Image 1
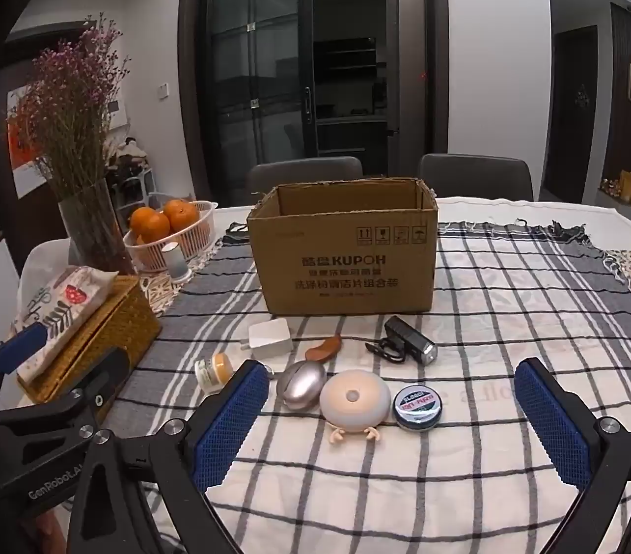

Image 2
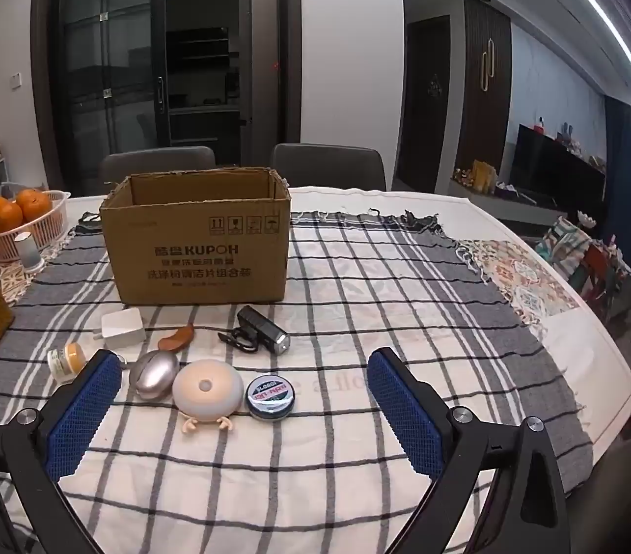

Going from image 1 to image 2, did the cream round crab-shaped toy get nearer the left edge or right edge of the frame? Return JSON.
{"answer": "left edge"}
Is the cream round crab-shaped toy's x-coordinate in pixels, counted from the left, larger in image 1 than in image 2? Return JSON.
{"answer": "yes"}
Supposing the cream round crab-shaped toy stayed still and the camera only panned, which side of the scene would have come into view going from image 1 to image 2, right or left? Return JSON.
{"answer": "right"}
